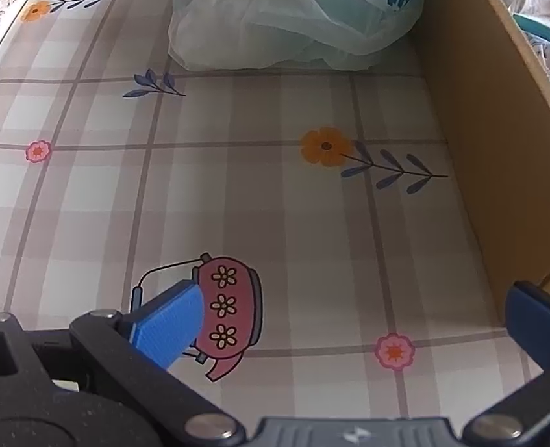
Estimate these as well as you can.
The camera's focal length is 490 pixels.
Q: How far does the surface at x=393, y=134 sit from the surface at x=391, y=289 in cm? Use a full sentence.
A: The segment joining the surface at x=391, y=289 and the surface at x=393, y=134 has a length of 12.0 cm.
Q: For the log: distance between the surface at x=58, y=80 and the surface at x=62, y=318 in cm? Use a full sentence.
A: The distance of the surface at x=58, y=80 from the surface at x=62, y=318 is about 20.9 cm.
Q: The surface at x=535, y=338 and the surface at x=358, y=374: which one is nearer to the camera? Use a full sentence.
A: Between the surface at x=358, y=374 and the surface at x=535, y=338, the nearer to the camera turns out to be the surface at x=535, y=338.
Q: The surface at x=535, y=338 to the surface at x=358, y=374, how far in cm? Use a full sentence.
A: The surface at x=535, y=338 and the surface at x=358, y=374 sit about 13.9 cm from each other.
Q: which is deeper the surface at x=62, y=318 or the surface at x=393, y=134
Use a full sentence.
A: Seen from the camera, of the surface at x=62, y=318 and the surface at x=393, y=134 the further one is the surface at x=393, y=134.
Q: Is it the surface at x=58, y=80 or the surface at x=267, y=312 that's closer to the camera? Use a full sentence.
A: From the camera's viewpoint, the closer of the surface at x=58, y=80 and the surface at x=267, y=312 is the surface at x=267, y=312.
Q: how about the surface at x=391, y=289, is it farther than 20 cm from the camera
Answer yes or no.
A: Yes.
